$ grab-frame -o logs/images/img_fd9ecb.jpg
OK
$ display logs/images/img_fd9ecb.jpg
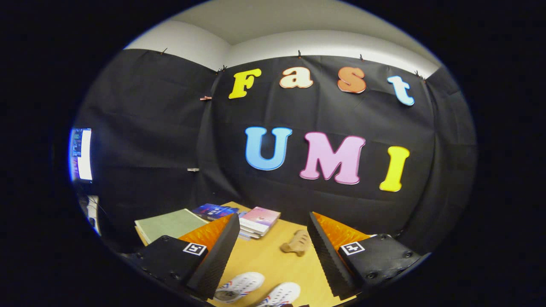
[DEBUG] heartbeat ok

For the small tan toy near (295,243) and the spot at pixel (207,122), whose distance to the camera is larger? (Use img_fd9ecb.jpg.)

the spot at pixel (207,122)

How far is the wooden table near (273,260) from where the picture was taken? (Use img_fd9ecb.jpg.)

16.5 in

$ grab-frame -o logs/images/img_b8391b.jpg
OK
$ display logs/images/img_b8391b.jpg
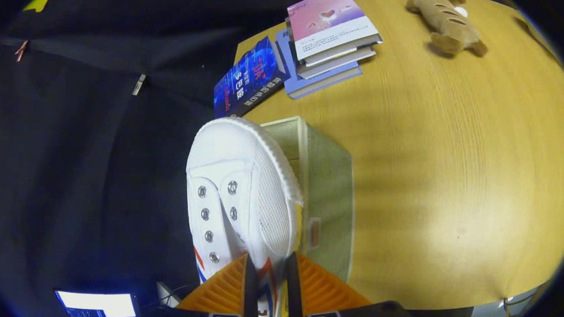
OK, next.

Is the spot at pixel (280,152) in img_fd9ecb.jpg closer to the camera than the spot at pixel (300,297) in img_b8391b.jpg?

nope

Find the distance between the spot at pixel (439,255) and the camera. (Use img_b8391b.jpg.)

9.5 in

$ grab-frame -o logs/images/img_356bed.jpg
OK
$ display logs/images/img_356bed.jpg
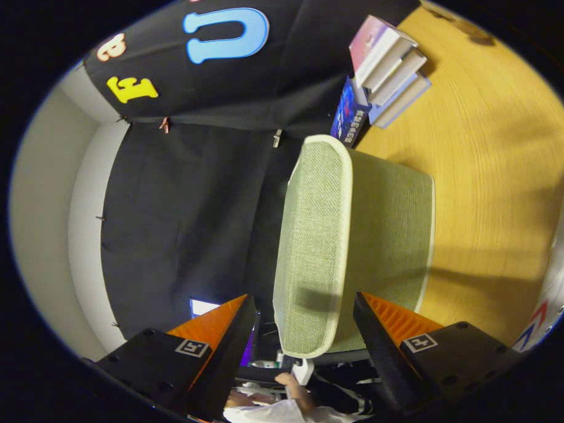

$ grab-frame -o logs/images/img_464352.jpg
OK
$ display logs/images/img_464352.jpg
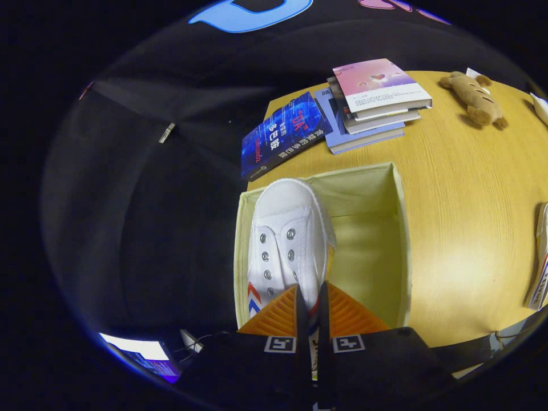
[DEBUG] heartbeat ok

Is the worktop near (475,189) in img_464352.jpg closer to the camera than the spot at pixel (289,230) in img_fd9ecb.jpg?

yep

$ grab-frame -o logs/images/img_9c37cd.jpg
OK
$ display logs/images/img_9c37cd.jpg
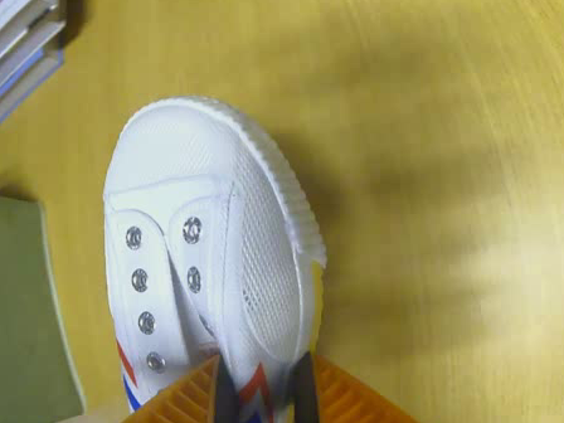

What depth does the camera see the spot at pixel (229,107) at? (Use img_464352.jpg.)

27.7 in

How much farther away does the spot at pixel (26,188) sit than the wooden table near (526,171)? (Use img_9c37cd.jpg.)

7.8 in

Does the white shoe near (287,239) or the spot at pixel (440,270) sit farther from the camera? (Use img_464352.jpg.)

the spot at pixel (440,270)

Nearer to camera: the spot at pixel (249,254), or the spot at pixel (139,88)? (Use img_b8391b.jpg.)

the spot at pixel (249,254)

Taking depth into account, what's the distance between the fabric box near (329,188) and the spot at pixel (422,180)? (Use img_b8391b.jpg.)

6.4 in

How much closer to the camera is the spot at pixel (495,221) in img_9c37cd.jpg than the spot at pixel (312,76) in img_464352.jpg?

11.7 in

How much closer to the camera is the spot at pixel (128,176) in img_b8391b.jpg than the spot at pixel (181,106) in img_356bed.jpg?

4.5 in

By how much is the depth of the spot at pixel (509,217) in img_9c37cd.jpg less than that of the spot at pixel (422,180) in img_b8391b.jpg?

2.9 in

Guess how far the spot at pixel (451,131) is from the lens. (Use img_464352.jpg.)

8.7 in

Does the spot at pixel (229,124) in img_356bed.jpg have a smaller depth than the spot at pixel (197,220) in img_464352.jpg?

nope

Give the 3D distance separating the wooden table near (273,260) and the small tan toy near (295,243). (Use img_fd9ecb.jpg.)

5.2 in

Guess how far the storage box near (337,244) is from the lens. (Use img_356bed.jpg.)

6.2 in

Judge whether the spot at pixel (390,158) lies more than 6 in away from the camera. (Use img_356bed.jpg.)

yep

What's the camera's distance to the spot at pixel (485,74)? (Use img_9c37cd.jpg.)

8.9 in

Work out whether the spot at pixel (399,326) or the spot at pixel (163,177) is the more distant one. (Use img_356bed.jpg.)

the spot at pixel (163,177)

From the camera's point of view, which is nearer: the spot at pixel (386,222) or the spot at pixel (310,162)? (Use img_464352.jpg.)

the spot at pixel (386,222)

